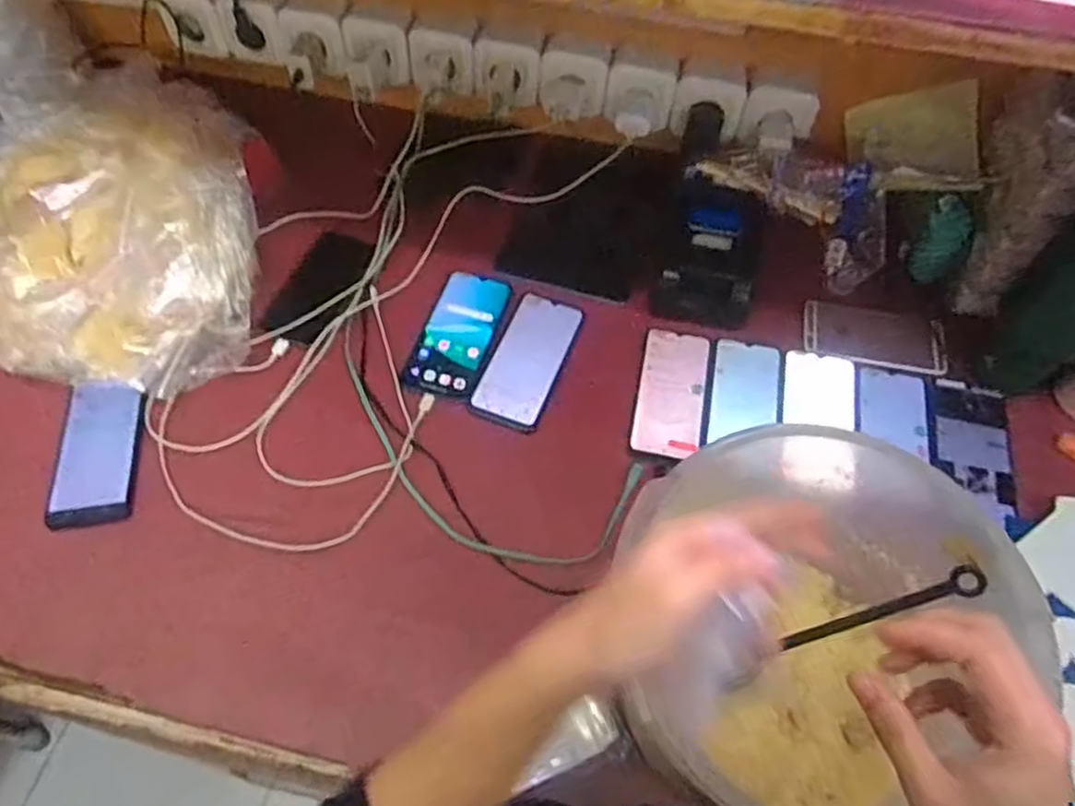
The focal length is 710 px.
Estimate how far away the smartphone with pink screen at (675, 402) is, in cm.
75.7
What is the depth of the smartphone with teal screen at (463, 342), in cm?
79.1
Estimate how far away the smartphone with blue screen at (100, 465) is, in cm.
69.1
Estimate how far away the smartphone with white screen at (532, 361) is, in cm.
77.6
